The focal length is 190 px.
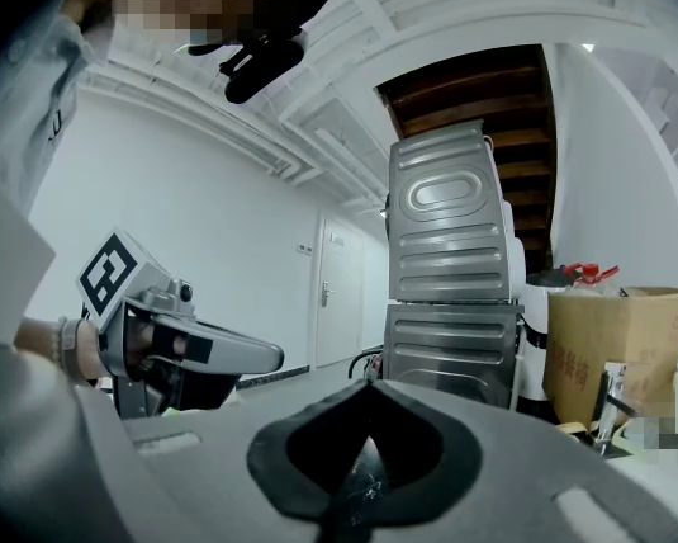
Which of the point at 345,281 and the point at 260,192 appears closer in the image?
the point at 260,192

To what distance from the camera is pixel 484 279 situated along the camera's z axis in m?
0.56

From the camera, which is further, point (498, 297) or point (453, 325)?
point (453, 325)

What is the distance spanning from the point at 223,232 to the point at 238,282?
47.8cm

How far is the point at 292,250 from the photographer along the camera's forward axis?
2.25m

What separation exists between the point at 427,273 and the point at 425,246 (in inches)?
4.42

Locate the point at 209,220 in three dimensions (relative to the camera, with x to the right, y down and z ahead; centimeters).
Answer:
(-116.5, -46.6, 157.8)

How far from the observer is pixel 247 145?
5.596 feet

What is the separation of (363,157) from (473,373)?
2.34 meters

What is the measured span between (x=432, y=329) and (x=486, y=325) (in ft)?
0.65

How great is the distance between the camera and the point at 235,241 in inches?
69.17

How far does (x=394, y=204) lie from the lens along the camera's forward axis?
2.793ft

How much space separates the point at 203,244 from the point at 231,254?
0.878 ft

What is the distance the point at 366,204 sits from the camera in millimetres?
2835

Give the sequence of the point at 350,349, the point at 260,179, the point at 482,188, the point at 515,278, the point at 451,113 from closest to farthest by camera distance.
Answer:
the point at 515,278, the point at 482,188, the point at 451,113, the point at 260,179, the point at 350,349

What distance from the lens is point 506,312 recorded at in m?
0.50

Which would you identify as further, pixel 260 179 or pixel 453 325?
pixel 260 179

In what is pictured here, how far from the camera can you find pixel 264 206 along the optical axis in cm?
200.3

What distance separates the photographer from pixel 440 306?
64.8 cm

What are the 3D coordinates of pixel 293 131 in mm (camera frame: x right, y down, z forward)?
(-471, -1350, 1649)

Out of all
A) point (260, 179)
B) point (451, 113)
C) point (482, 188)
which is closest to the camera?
point (482, 188)

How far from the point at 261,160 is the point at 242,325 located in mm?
1658

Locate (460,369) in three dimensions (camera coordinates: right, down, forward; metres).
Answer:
(0.437, 0.359, 0.559)
